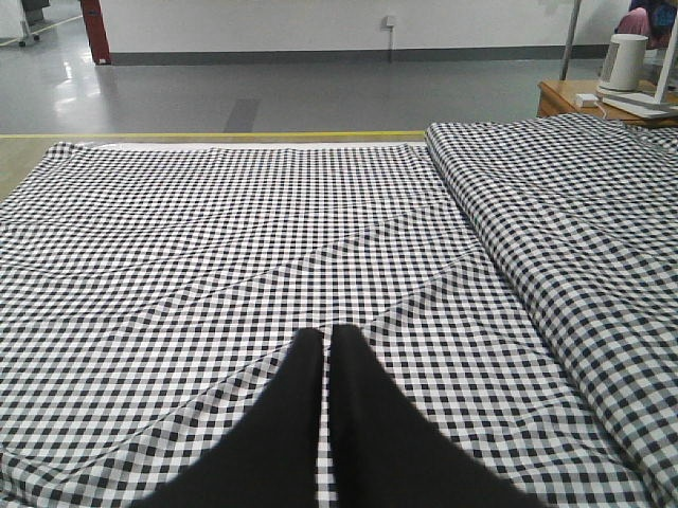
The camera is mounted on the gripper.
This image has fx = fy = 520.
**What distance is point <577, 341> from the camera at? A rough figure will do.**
About 68 centimeters

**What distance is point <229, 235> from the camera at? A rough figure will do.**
About 105 centimeters

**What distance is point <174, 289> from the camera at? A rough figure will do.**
About 89 centimeters

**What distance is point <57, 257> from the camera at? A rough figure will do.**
About 99 centimeters

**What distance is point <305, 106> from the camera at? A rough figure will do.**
About 369 centimeters

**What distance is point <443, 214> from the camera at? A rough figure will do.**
About 110 centimeters

